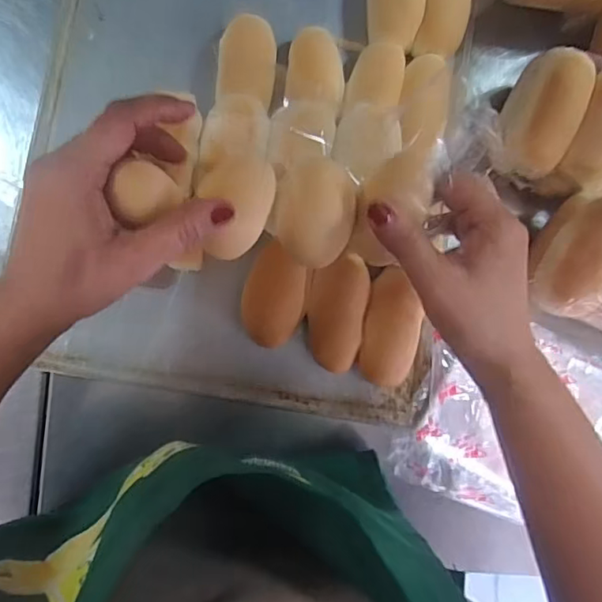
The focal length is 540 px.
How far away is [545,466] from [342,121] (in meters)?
0.237

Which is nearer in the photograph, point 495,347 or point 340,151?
point 495,347

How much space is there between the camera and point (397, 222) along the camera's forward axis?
290 millimetres

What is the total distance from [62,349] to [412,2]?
0.372m

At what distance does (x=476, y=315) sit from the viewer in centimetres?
30.0

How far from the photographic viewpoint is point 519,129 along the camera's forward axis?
397 mm

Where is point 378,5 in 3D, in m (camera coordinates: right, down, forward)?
(0.060, -0.229, 0.403)

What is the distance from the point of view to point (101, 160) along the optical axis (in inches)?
9.83

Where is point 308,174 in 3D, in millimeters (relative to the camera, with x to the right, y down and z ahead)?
(4, -67, 282)

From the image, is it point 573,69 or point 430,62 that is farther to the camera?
point 430,62

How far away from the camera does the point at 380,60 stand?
1.333 ft

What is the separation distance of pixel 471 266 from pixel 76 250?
204mm

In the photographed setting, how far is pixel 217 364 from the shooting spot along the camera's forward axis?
0.413 m

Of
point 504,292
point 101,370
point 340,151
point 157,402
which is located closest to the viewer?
point 504,292

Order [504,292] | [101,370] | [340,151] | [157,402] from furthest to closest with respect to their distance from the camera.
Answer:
1. [157,402]
2. [101,370]
3. [340,151]
4. [504,292]

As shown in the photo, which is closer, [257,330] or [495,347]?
[495,347]

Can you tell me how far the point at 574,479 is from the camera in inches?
12.05

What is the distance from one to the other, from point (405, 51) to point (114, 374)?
335 millimetres

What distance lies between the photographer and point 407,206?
0.967 feet

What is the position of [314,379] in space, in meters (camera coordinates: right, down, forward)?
(0.010, 0.061, 0.435)

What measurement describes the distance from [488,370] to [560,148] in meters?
0.185

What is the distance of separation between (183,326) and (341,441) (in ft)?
0.482

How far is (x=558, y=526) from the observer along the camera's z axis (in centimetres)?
31.0
